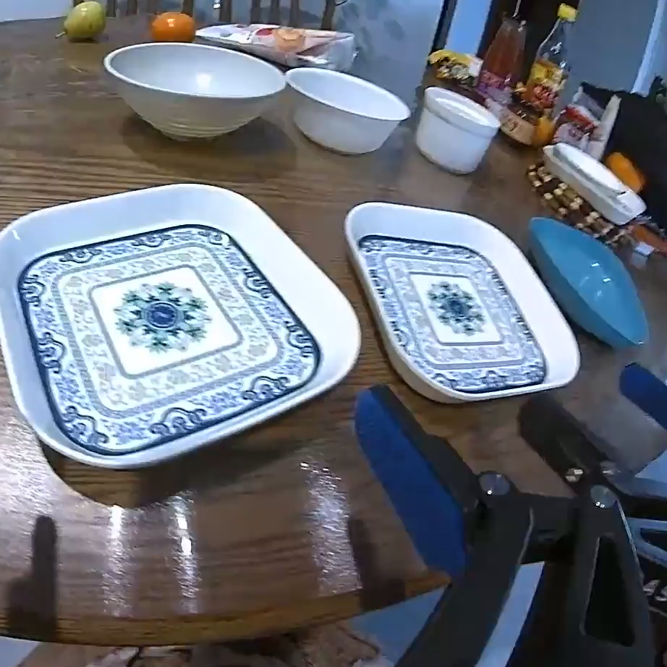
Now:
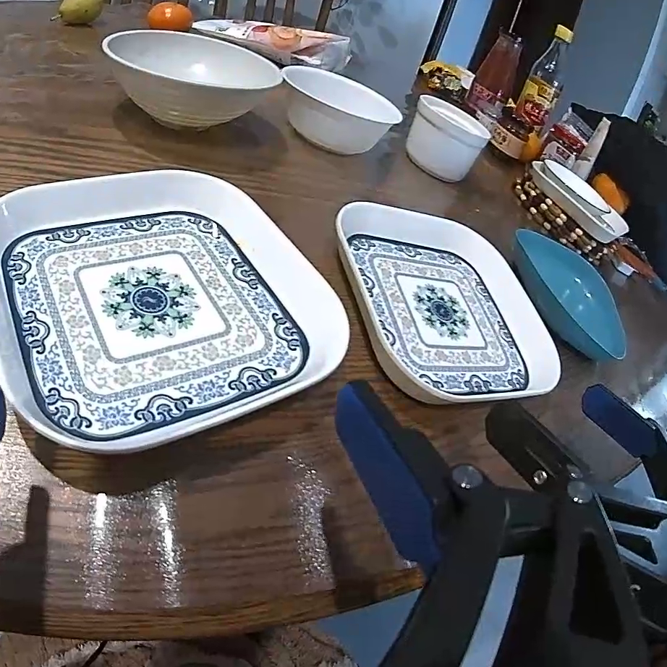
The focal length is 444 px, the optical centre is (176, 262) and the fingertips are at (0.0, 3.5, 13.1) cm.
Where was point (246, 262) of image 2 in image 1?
[256, 272]
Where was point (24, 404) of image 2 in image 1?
[41, 422]
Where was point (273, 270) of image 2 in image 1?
[283, 279]
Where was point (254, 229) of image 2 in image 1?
[263, 238]
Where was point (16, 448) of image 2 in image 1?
[36, 466]
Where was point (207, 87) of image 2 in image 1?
[211, 98]
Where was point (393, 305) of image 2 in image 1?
[406, 305]
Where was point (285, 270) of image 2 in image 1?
[295, 277]
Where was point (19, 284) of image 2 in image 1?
[35, 306]
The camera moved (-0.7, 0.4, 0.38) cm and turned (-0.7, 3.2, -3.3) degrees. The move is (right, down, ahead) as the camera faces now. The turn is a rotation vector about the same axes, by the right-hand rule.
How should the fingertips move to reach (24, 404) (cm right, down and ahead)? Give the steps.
In image 1: (41, 422)
Lens distortion: significant, but it mostly cancels in the depth
Corrected for the turn = (41, 422) rotated by (0.7, -3.2, 3.3) degrees = (5, 410)
Shift in x = 5 - 24 = -19 px
Pixels from centre = 5 - 176 = -171 px
Depth = (focal length × move right - pixels from centre × move ahead) / shift = (444 × (-0.7) - (-171) × 0.38) / (-19) = (-310.8 - (-64.98)) / (-19) = -245.82 / (-19) = 12.9 cm
Right of the camera ≈ -4.8 cm
Down from the camera ≈ 4.5 cm
From the fingertips = (right, down, depth) - fingertips = (-4.8, 4.5, 12.9) - (0.0, 3.5, 13.1) = (-4.8, 1.0, -0.2) cm
Between the fingers? maybe
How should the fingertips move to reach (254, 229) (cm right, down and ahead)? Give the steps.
In image 1: (263, 238)
Lens distortion: small
Corrected for the turn = (263, 238) rotated by (0.7, -3.2, 3.3) degrees = (239, 237)
Shift in x = 239 - 254 = -15 px
Pixels from centre = 239 - 176 = 63 px
Depth = (focal length × move right - pixels from centre × move ahead) / shift = (444 × (-0.7) - 63 × 0.38) / (-15) = (-310.8 - 23.94) / (-15) = -334.74 / (-15) = 22.3 cm
Right of the camera = (x - centre x) × depth / focal length = (254 - 176) × 22.3 / 444 = 3.9 cm
Down from the camera = (y - centre y) × depth / focal length = (229 - 262) × 22.3 / 444 = -1.7 cm
From the fingertips = (right, down, depth) - fingertips = (3.9, -1.7, 22.3) - (0.0, 3.5, 13.1) = (3.9, -5.2, 9.2) cm
Between the fingers? no
